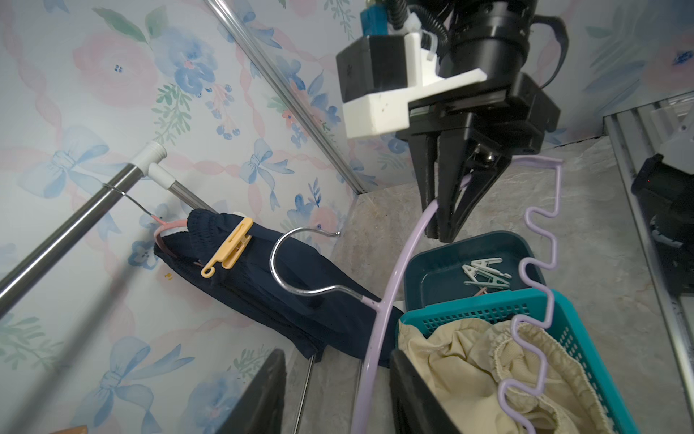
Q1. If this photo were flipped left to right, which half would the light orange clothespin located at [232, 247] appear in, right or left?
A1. right

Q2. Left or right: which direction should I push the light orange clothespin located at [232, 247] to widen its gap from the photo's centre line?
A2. left

